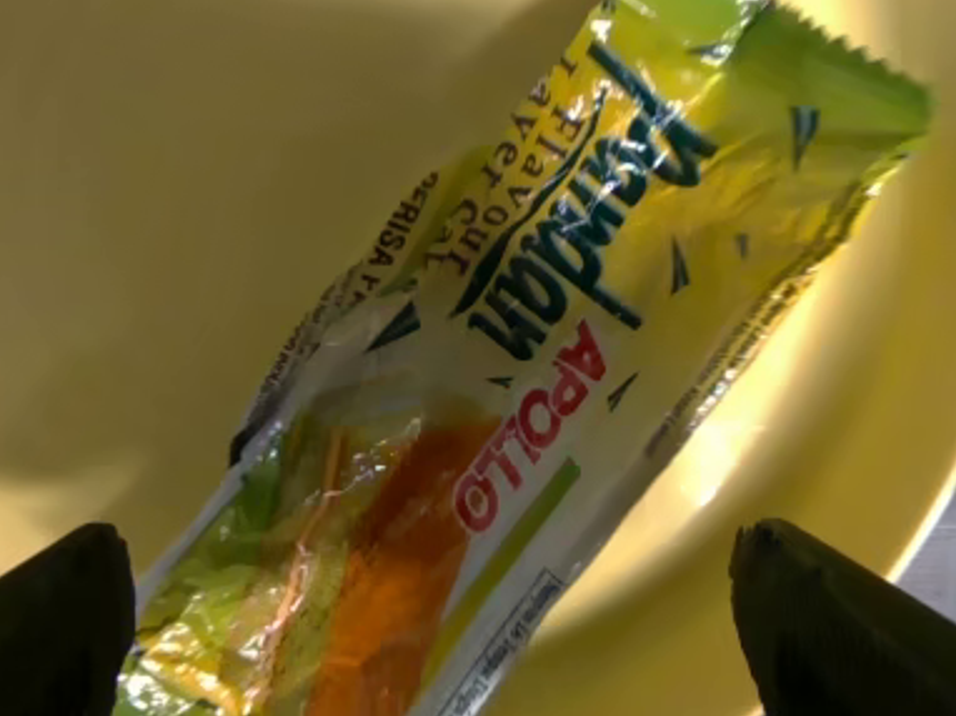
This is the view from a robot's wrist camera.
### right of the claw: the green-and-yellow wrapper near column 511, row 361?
yes

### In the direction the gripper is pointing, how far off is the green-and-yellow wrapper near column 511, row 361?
24 mm

